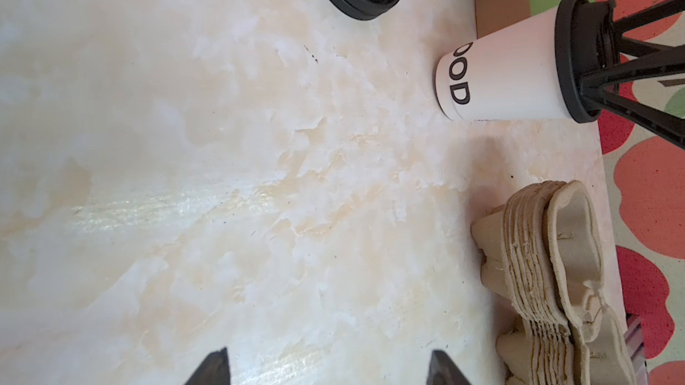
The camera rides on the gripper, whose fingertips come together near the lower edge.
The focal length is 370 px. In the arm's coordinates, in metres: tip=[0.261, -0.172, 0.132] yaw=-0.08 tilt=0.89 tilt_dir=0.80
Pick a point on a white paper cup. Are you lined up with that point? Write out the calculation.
White paper cup: at (504, 79)
Where the gripper would land if it went straight down: (180, 297)
Error right in the image ≈ 0.208 m
Error up in the image ≈ 0.136 m
Image right, in the arm's axes = (cos(yaw), sin(yaw)) = (cos(-0.08), sin(-0.08)) = (0.997, -0.080)
Image up, in the arm's axes = (-sin(yaw), cos(yaw)) = (0.080, 0.997)
Move = error right × image right + error up × image up = 0.208 × (0.997, -0.080) + 0.136 × (0.080, 0.997) = (0.218, 0.119) m
New position = tip + move = (0.261, -0.172) + (0.218, 0.119) = (0.479, -0.053) m
Length of the move = √(0.218² + 0.119²) = 0.248 m
Lined up (within 0.02 m)? 0.248 ≥ 0.02, so no
